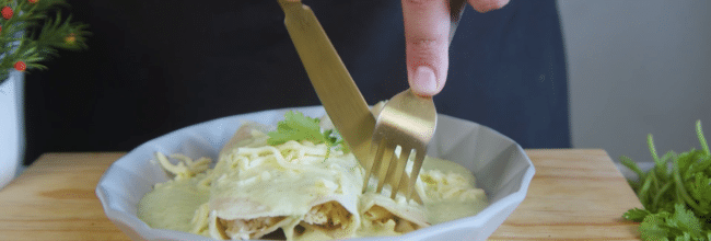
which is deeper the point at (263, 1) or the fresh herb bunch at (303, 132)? The point at (263, 1).
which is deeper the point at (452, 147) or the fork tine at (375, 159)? The point at (452, 147).
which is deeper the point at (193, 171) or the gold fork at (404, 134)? The point at (193, 171).
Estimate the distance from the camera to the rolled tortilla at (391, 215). 16.7 inches.
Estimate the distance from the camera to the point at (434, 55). 17.0 inches.
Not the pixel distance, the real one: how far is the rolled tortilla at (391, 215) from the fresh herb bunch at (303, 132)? 3.2 inches.
